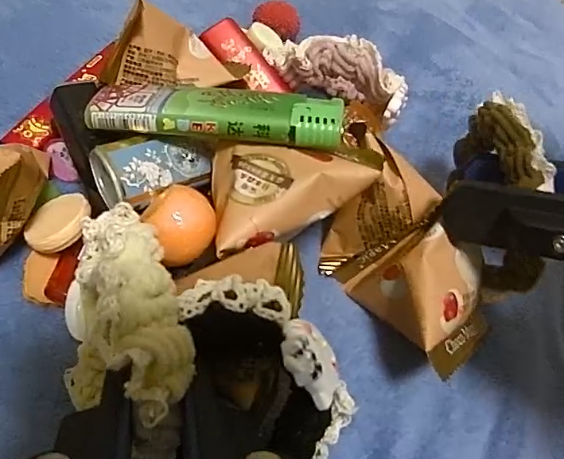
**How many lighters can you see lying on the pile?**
One

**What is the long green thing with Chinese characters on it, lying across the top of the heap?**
A lighter

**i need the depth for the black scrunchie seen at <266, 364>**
4.6 inches

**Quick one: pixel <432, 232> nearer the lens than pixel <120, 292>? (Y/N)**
N

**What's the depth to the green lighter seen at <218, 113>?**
5.7 inches

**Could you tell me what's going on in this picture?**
A gripper is over a jumbled pile of wrapped snacks, lace-trimmed scrunchies, a lighter and other small items on blue fabric.

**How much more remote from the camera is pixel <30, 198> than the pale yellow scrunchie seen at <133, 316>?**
1.5 inches

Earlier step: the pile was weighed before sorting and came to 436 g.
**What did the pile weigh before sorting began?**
The pile weighed 436 g before sorting.

